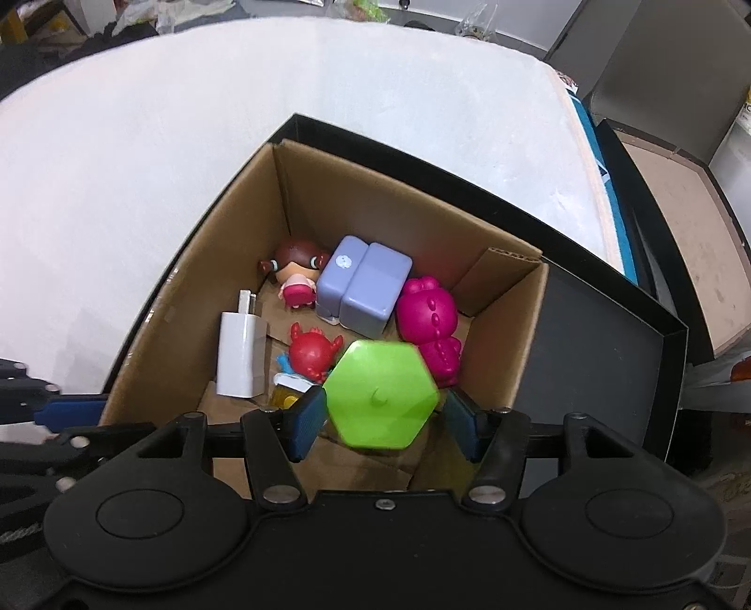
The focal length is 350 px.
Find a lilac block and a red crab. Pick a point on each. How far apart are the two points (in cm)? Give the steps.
Lilac block: pixel (364, 291), depth ≈ 20.0 cm
Red crab: pixel (311, 354), depth ≈ 20.4 cm
Gap in the image plane ≈ 4.8 cm
Depth gap = 20.4 - 20.0 = 0.4 cm
Distance = √(gap in the image plane² + depth gap²) = √(4.8² + 0.4²) = 4.8 cm
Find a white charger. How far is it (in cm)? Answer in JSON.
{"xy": [241, 354], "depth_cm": 18.6}
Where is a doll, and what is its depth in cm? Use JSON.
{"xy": [295, 272], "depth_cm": 21.6}
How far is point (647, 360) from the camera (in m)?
0.279
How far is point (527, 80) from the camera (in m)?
0.367
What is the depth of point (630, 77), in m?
0.396
